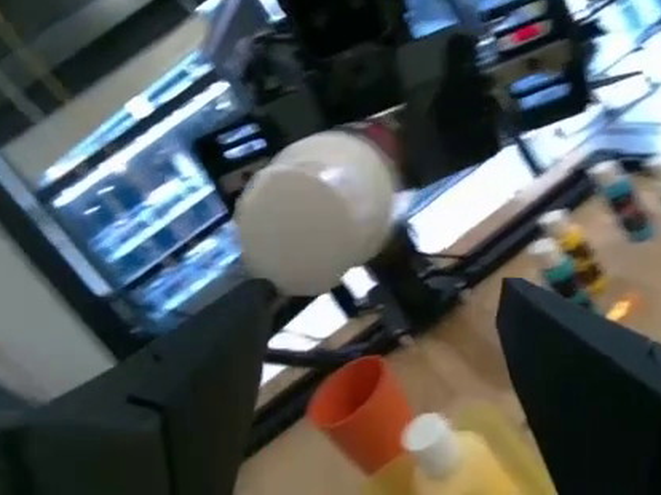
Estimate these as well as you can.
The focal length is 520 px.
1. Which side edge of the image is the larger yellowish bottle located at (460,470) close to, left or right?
right
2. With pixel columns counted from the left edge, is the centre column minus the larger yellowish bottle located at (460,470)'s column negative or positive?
negative
